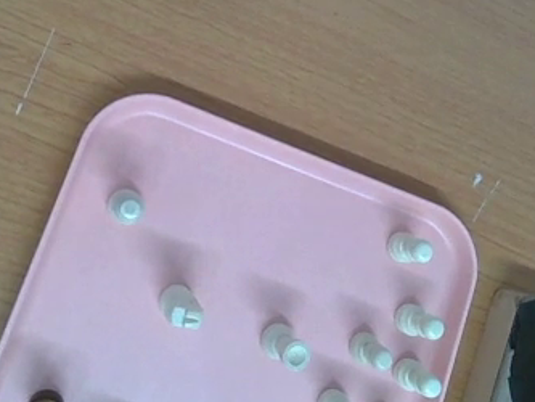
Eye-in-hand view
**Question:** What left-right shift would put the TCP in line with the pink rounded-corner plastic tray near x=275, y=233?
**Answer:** 0.028 meters right

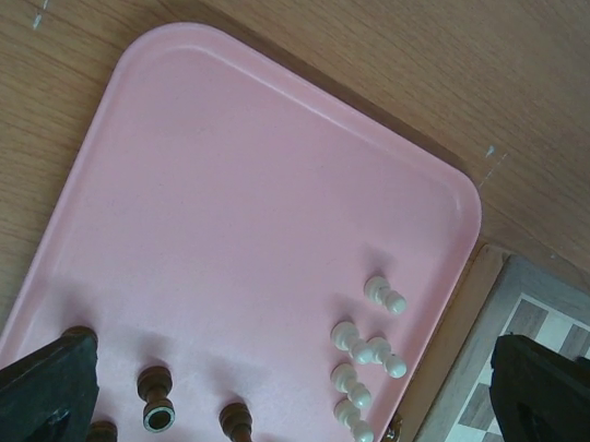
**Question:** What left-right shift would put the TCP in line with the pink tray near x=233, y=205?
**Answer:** 0.030 meters left

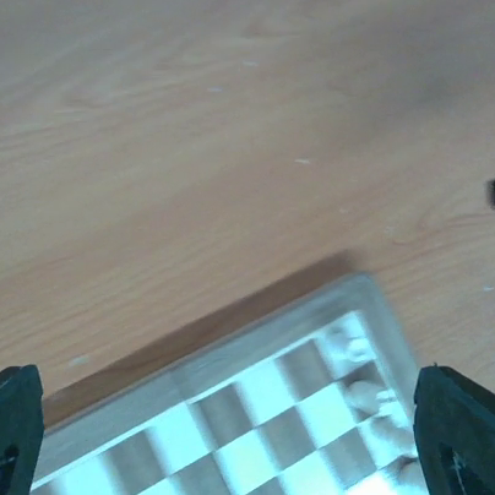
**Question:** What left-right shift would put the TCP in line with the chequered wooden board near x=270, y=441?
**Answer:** 0.025 meters right

